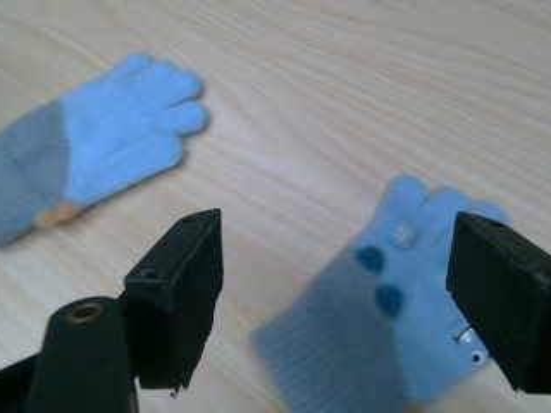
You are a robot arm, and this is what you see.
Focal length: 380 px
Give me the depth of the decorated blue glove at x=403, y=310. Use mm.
~155 mm
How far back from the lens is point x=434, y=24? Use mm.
~239 mm
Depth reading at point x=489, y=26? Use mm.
~235 mm
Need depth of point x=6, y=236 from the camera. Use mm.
~188 mm
